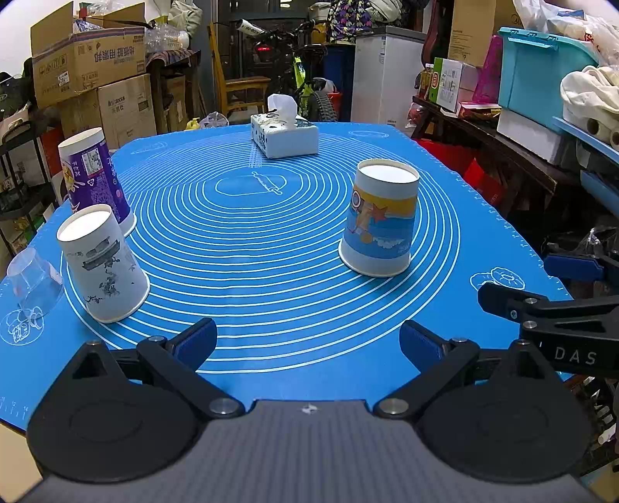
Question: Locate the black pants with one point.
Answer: not visible

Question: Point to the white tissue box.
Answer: (284,136)

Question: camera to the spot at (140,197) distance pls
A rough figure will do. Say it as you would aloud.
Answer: three hundred forty-nine millimetres

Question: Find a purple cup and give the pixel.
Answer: (95,176)

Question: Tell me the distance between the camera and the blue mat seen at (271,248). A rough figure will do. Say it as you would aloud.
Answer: two hundred seventy millimetres

